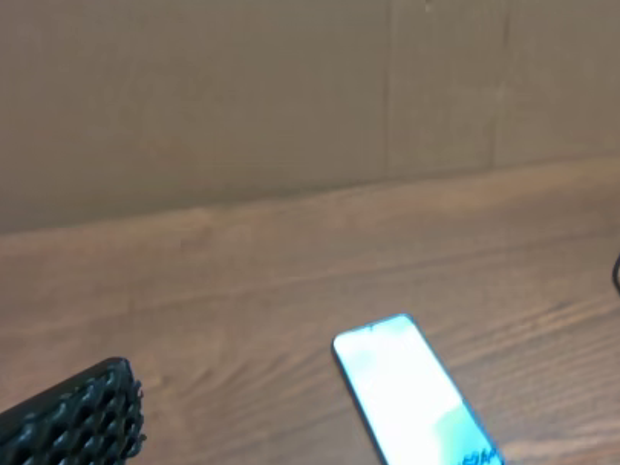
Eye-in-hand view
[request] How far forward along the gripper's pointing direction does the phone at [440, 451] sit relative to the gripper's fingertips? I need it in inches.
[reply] 6
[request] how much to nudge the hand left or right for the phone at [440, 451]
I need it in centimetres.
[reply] right 4
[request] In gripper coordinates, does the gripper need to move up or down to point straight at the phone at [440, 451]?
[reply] down
